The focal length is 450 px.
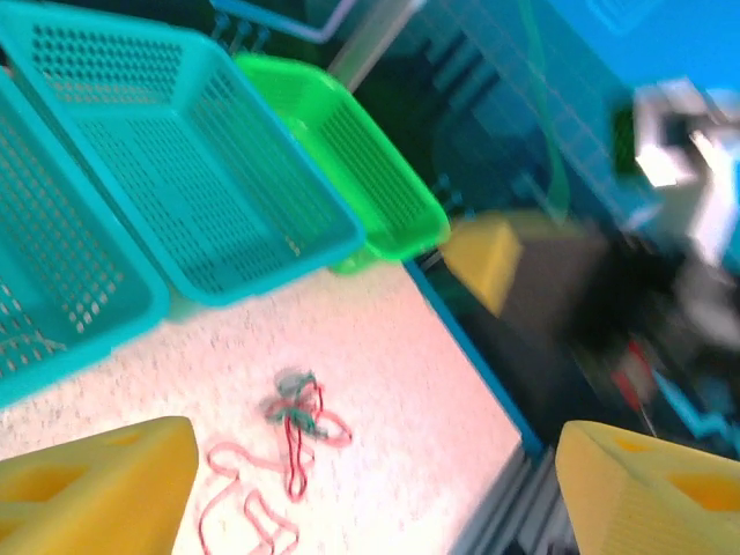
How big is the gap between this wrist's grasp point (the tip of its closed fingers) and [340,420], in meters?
0.428

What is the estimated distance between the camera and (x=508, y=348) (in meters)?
0.748

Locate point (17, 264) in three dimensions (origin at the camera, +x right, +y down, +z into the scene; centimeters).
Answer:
(-29.4, -1.1, 37.2)

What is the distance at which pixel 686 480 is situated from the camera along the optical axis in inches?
2.72

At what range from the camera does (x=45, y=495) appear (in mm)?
72

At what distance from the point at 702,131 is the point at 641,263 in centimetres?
5.8

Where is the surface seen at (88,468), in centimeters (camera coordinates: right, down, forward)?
(-4.4, 3.0, 7.0)

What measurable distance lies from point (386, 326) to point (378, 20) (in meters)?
0.508

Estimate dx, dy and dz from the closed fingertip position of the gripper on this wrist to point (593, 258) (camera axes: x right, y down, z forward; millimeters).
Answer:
(95, -42, 99)

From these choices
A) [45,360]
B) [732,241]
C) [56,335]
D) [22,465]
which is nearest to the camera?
[22,465]

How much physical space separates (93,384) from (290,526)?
209 mm

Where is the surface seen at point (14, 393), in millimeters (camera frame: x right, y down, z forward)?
(-192, 63, 241)

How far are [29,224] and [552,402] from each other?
71.5cm

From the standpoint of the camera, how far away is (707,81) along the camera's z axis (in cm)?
53.8

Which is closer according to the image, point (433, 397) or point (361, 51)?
point (433, 397)

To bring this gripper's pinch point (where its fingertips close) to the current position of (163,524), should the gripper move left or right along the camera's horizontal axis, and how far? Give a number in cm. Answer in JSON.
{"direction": "left", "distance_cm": 3.9}

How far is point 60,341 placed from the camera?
14.13 inches

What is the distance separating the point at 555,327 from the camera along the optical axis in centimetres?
20.1

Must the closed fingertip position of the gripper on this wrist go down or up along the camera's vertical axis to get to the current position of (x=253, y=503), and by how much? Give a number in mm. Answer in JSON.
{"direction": "down", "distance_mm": 164}

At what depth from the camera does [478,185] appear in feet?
2.390

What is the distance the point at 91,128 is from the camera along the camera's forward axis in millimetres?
507

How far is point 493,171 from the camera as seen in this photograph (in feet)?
2.333

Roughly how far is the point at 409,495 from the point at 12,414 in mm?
381

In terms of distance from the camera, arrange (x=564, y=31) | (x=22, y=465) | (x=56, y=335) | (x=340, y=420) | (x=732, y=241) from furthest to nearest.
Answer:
(x=564, y=31), (x=732, y=241), (x=340, y=420), (x=56, y=335), (x=22, y=465)

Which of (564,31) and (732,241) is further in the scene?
(564,31)

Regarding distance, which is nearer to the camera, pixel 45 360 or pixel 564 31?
pixel 45 360

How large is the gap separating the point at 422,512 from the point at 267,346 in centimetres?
25.3
